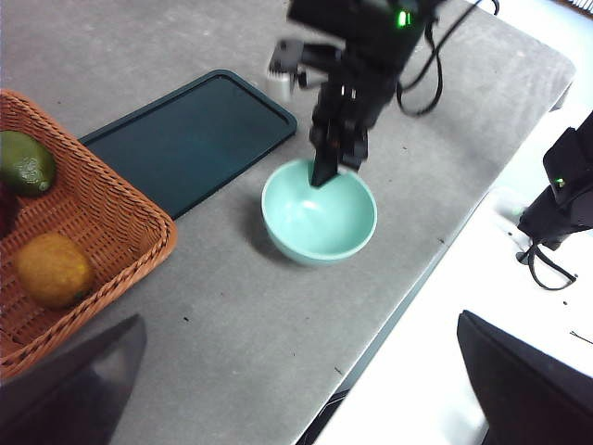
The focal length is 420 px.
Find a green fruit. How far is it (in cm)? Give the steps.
Position in the image: (23, 162)
Opposite edges: (28, 134), (28, 197)
Size in the image = 197 - 134 = 63 px
True size: about 6.4 cm
Depth = focal length * true size / size in the image = 420 * 6.4 / 63 = 42.7 cm
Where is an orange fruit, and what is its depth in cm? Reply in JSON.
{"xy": [54, 269], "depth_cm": 36.5}
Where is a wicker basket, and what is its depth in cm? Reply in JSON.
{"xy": [103, 218], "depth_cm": 44.3}
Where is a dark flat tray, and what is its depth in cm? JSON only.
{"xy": [185, 134], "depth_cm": 55.4}
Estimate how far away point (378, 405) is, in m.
0.404
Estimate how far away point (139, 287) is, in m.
0.427
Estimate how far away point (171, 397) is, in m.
0.375
